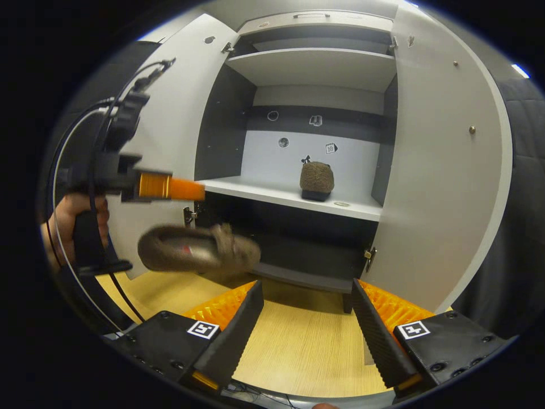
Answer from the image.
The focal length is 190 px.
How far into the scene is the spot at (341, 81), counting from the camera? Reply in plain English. Roughly 44.0 cm.
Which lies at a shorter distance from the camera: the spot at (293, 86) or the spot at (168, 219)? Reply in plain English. The spot at (168, 219) is closer.
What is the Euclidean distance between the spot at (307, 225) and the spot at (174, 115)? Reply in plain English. Best guess: 58.8 cm.
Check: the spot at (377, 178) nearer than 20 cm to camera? No
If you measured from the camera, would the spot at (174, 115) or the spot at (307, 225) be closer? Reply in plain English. The closer one is the spot at (174, 115).
